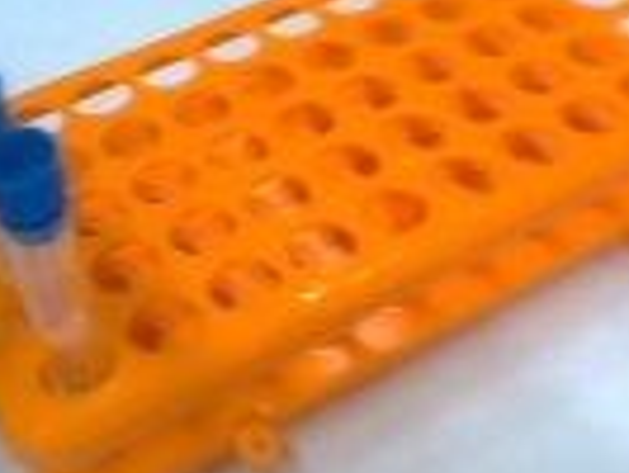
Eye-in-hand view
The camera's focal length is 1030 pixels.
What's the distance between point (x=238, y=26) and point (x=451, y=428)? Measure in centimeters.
~14.2 cm.

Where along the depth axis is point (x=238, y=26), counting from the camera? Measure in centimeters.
~32.9 cm.

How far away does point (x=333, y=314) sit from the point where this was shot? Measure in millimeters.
~251 mm.

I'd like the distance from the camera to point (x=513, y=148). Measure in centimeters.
~29.1 cm.

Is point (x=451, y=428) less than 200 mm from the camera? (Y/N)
N.

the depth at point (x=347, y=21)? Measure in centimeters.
~32.7 cm.

